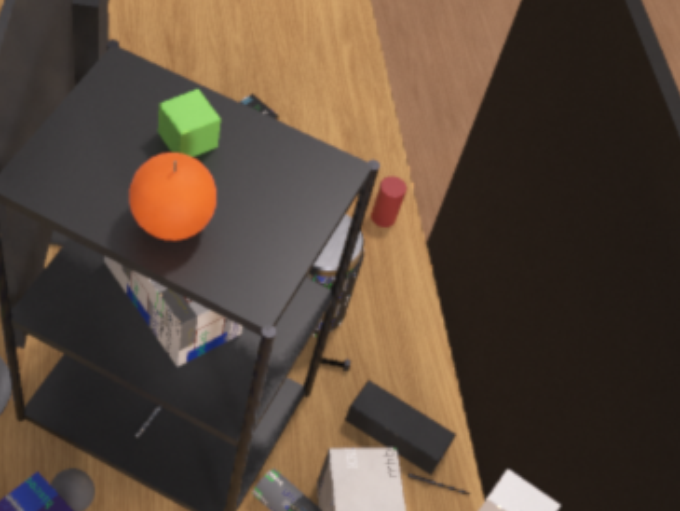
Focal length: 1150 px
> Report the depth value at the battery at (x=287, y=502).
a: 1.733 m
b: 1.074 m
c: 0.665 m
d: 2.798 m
b
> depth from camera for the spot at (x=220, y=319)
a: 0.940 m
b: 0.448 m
a
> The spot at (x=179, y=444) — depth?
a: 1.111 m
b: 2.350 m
a
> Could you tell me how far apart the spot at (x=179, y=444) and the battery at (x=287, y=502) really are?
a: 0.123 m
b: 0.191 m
a
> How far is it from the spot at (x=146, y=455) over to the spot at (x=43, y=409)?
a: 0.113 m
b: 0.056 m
a
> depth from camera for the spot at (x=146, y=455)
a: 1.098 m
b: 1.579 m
a
